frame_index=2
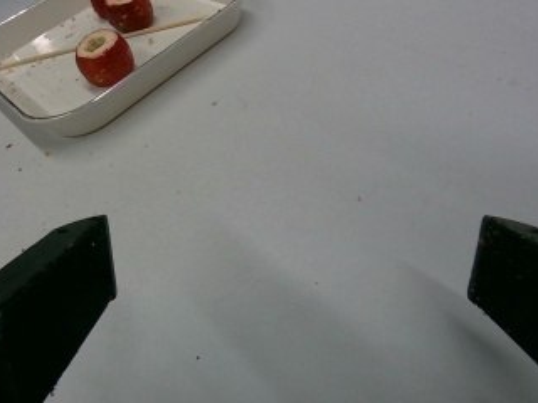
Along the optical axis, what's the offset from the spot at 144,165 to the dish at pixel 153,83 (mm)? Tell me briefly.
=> It's 28 mm deeper.
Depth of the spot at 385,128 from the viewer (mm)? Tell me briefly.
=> Estimated at 154 mm.
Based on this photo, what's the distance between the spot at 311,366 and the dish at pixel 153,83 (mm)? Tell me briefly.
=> Approximately 160 mm.
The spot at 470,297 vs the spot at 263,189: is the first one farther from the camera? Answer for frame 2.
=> no
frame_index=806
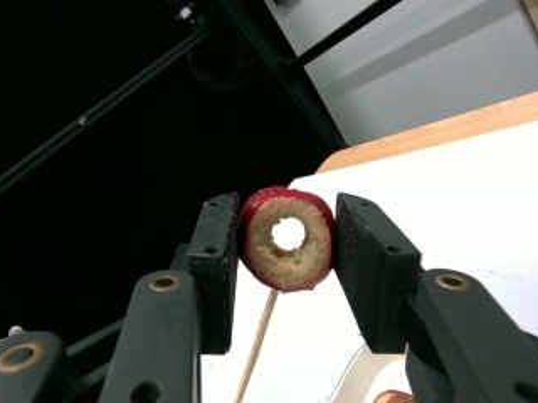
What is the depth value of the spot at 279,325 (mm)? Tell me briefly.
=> I'd say 352 mm.
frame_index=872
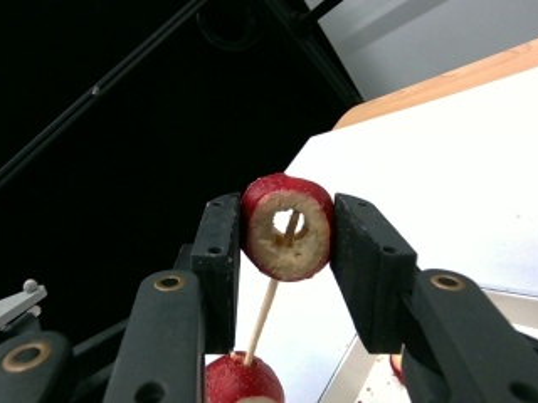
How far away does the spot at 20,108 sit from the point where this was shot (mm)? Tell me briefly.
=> About 1072 mm.
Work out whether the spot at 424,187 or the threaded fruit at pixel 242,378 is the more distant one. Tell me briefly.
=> The spot at 424,187 is more distant.
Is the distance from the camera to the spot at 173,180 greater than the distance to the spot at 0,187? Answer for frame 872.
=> yes
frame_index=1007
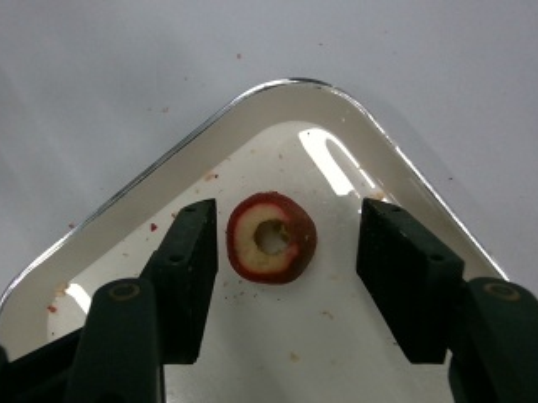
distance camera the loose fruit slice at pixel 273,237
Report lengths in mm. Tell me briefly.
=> Maybe 112 mm.
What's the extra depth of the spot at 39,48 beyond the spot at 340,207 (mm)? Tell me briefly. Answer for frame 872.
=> Roughly 1000 mm.
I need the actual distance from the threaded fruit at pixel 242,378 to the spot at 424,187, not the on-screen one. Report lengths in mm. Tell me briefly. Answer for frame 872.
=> approx 258 mm
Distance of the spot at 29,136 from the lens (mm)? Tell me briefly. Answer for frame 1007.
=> The camera is 145 mm from the spot at 29,136.
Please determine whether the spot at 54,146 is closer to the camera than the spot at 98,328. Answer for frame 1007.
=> no
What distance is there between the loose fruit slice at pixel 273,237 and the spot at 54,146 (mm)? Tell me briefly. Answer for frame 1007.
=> It comes to 99 mm.
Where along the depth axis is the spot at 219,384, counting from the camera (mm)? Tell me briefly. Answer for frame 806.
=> The spot at 219,384 sits about 340 mm away.
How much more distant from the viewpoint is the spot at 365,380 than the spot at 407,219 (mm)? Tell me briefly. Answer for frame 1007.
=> The spot at 365,380 sits 34 mm further back.
